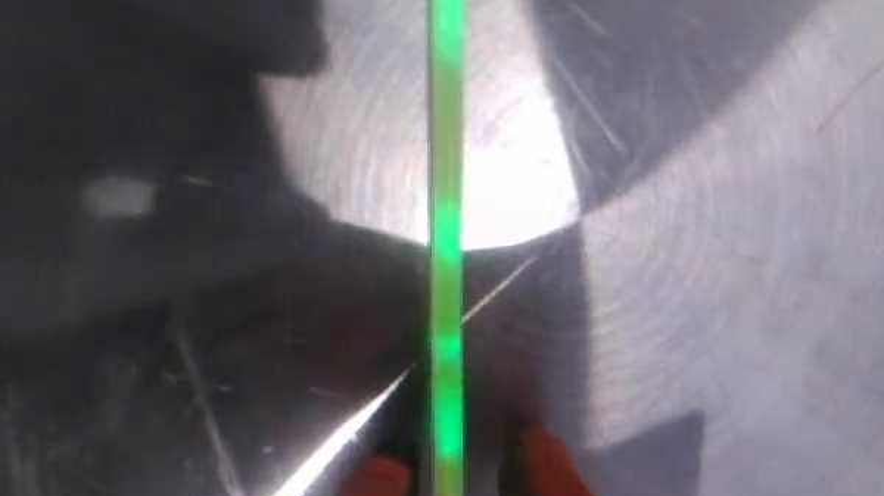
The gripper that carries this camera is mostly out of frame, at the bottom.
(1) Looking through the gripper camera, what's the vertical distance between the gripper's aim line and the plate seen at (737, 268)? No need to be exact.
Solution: Up by 35 mm
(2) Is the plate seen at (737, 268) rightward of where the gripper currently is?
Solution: Yes
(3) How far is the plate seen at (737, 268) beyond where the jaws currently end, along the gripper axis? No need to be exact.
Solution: 12 mm
